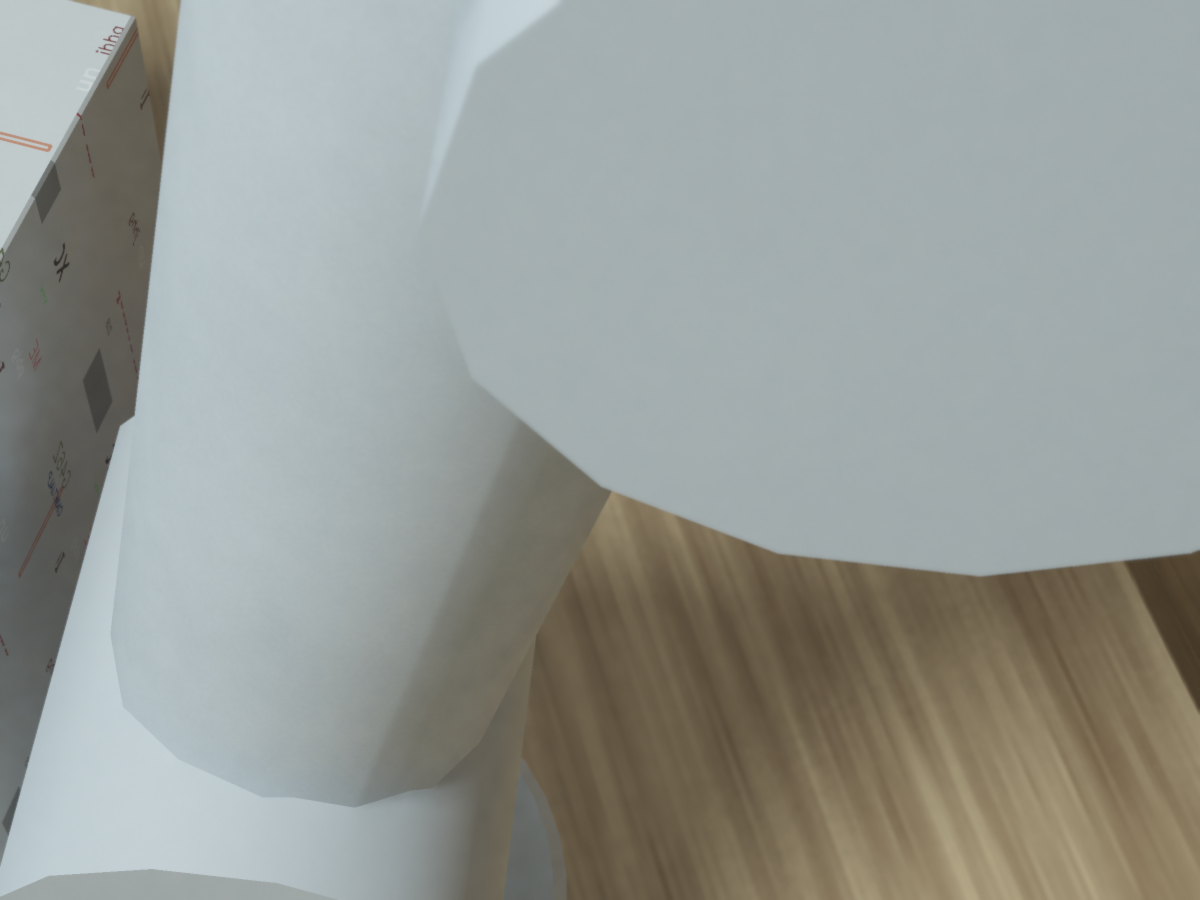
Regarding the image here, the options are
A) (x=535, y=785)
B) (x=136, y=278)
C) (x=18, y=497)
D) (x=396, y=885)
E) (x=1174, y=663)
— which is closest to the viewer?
(x=396, y=885)

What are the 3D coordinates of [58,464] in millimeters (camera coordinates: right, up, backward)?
(-135, -4, -491)

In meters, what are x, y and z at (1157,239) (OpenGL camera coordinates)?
(0.050, 0.019, -0.176)

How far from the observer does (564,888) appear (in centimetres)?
54.2

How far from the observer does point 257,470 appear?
11.28 inches

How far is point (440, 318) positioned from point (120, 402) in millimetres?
302

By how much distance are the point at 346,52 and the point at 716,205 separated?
2.17 inches

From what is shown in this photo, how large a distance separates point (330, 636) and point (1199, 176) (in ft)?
0.609

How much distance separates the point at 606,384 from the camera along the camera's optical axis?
20.3 centimetres

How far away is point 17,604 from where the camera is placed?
0.488 meters

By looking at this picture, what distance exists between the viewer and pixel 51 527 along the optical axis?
1.633 ft

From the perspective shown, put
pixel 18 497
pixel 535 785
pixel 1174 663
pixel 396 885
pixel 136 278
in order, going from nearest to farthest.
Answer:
pixel 396 885
pixel 18 497
pixel 136 278
pixel 535 785
pixel 1174 663

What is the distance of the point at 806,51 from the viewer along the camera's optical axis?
161 mm

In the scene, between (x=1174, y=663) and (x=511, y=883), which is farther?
(x=1174, y=663)

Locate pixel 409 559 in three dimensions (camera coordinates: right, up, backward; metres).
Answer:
(-0.029, -0.016, -0.297)

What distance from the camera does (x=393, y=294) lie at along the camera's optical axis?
241mm

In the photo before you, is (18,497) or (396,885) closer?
(396,885)

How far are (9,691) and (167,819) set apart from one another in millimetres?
141

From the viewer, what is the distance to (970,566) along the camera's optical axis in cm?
22.7

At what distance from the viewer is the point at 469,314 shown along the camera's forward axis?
0.195 metres

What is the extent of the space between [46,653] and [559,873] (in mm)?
150

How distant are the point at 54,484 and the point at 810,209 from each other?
352 mm
